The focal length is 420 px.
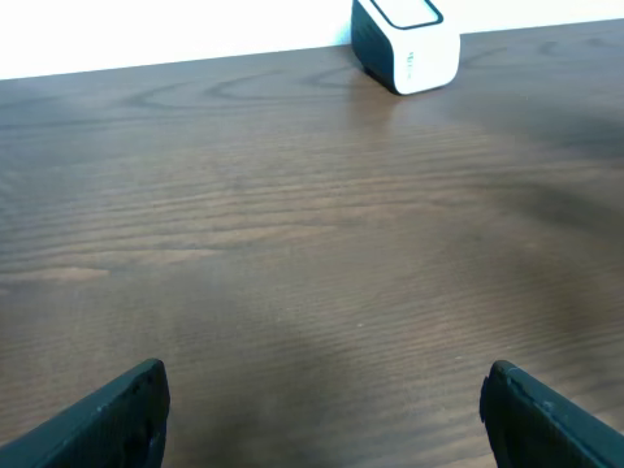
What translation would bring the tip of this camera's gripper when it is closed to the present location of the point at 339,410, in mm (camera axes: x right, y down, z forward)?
(13, 57, 121)

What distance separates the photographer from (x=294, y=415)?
21.5 cm

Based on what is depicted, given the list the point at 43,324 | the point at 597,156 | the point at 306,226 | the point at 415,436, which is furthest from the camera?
the point at 597,156

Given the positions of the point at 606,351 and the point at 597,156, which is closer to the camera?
the point at 606,351

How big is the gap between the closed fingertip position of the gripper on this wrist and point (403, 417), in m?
0.140

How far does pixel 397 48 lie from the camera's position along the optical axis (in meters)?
0.428

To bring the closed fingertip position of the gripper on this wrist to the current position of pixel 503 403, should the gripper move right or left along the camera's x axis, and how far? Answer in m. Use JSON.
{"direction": "right", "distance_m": 0.038}

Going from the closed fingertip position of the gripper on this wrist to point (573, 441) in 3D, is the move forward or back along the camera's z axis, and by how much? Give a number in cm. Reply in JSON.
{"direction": "back", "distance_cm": 3.4}

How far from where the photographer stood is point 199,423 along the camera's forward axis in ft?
0.699

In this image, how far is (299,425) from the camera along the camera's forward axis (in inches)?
8.32

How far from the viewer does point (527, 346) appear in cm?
24.0

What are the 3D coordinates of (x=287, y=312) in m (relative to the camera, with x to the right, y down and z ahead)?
(-0.015, 0.048, 0.261)

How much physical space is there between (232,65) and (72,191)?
0.268 metres

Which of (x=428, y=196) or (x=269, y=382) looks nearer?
(x=269, y=382)

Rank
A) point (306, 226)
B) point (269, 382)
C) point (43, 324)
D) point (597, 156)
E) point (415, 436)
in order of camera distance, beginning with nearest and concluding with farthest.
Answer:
point (415, 436), point (269, 382), point (43, 324), point (306, 226), point (597, 156)

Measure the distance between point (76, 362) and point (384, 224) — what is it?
21.8cm

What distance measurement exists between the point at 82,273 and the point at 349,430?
20.3 centimetres

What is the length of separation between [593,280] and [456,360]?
0.121m

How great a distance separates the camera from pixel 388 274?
28.1 cm

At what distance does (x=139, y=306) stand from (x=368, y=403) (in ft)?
0.497

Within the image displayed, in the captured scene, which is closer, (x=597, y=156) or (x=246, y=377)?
(x=246, y=377)

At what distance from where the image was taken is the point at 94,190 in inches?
13.80

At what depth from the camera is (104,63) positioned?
1.715 ft

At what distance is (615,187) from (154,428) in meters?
0.394

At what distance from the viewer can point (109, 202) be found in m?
0.341

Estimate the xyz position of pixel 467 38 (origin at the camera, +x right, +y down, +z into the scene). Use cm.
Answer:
(22.2, -27.9, 59.4)

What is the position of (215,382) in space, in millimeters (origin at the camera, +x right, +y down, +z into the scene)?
(-52, 80, 228)
